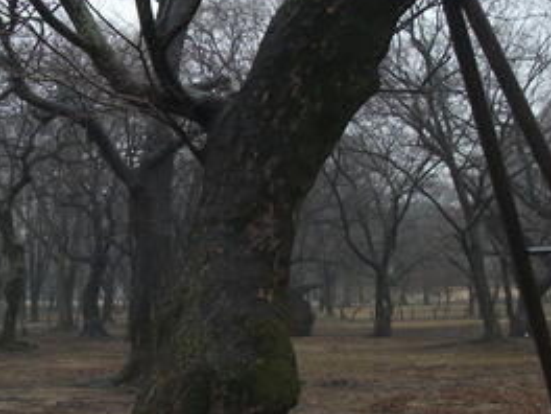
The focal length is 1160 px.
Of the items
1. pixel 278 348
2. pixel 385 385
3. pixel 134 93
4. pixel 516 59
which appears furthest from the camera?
pixel 516 59

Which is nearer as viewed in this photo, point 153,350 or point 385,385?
point 153,350

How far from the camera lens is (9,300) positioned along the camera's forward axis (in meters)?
33.8

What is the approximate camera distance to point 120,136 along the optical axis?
120 feet

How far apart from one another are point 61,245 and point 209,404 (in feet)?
147

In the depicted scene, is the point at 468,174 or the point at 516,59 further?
the point at 468,174

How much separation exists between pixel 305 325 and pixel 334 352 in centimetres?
1127

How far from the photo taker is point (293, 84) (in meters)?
7.03

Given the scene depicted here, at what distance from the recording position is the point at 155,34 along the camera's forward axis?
682 centimetres

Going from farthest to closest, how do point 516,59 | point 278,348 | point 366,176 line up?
point 366,176 → point 516,59 → point 278,348

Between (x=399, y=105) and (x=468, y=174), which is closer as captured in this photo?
(x=399, y=105)

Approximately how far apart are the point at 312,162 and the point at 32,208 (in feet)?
176

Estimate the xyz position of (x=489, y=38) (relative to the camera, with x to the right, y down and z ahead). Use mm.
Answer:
(1616, -1279, 9029)

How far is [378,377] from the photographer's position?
23.6 metres

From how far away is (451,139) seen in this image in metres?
33.2

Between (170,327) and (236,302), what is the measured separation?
47cm

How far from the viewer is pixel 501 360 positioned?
90.7 ft

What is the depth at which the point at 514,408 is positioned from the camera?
16.5 metres

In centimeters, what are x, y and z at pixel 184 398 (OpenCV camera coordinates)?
(-52, 110, 664)

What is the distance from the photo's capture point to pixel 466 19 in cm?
917

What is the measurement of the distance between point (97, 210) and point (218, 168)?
36.4m

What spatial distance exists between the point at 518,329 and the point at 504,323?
77.3ft

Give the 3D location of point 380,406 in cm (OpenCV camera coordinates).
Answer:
(154, 295, 1740)
